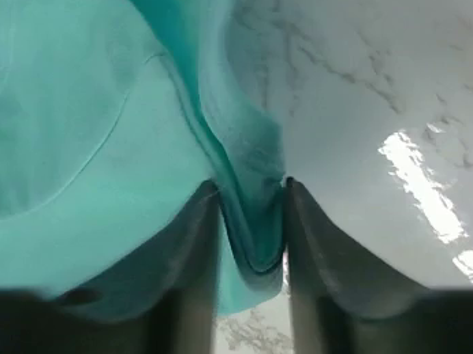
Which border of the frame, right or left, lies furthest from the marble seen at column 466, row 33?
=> left
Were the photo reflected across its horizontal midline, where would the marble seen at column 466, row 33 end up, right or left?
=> right
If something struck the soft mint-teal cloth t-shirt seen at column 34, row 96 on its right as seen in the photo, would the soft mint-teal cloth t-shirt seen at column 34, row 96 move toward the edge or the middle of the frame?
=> the edge
